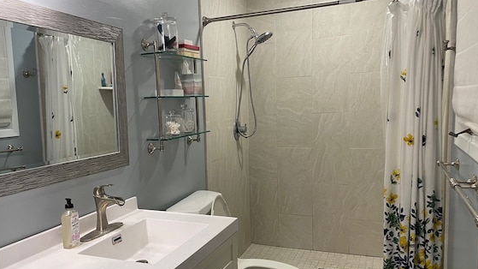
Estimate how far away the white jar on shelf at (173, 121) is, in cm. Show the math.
Opposite edges: (173, 110), (173, 135)
Physical span ≈ 13.9 cm
Span in the image = 135 − 110 = 25 px
Focal length ≈ 430 px
Depth = focal length × physical span / span in the image = 430 × 13.9 / 25 = 239.1 cm
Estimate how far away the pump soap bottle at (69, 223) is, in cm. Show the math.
Opposite edges: (69, 198), (71, 248)
Physical span ≈ 18.7 cm
Span in the image = √((71 − 69)² + (248 − 198)²) = 50 px
Depth = focal length × physical span / span in the image = 430 × 18.7 / 50 = 160.8 cm
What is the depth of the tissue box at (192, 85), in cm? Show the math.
Opposite edges: (181, 84), (202, 84)
Physical span ≈ 11.9 cm
Span in the image = 202 − 181 = 21 px
Depth = focal length × physical span / span in the image = 430 × 11.9 / 21 = 243.7 cm
